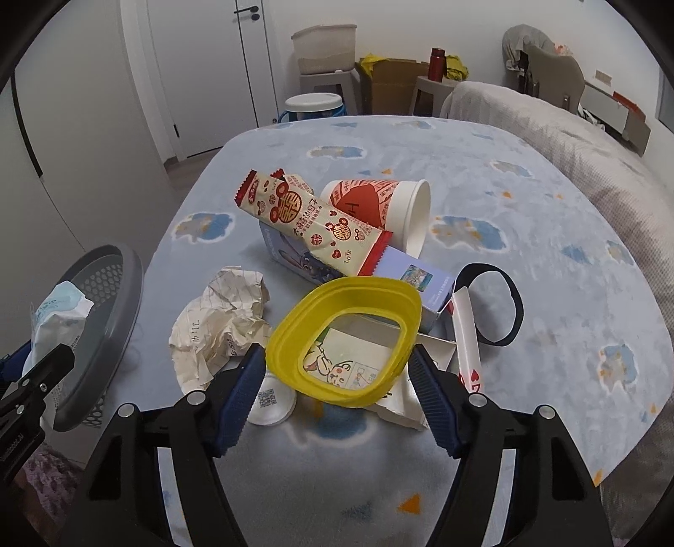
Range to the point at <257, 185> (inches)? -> 7.0 inches
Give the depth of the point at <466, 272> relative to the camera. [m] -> 0.169 metres
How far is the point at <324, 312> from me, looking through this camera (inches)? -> 5.8 inches
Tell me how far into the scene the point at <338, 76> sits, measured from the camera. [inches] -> 41.2 inches
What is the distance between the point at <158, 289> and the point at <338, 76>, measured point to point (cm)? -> 138.4 centimetres
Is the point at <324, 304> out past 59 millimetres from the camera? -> yes
